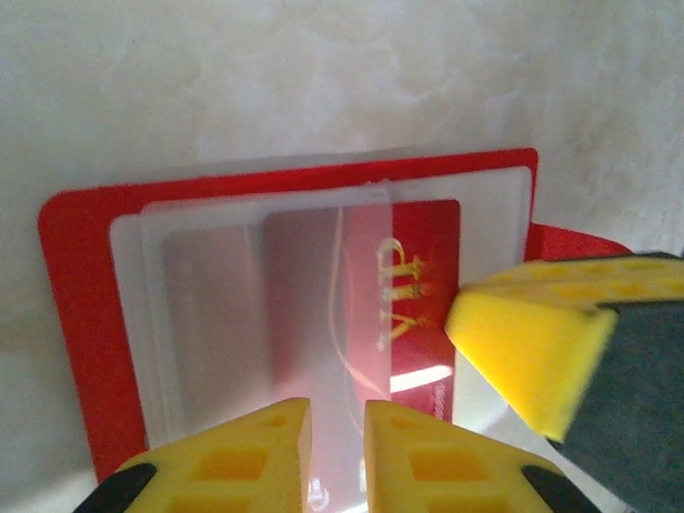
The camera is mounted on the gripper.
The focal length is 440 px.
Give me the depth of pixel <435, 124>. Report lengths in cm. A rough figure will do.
13 cm
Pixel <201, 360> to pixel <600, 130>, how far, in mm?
197 mm
